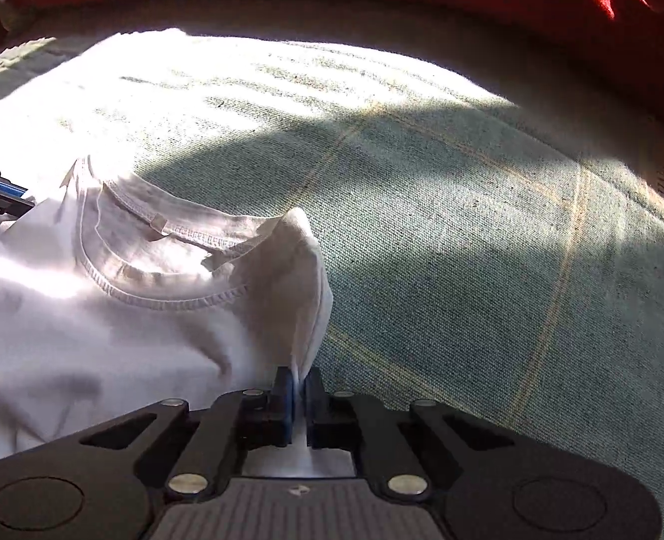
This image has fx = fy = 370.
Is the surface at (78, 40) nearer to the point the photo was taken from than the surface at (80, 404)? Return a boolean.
False
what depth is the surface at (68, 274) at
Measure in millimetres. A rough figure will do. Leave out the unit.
175
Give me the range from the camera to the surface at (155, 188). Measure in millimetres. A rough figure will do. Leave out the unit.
224
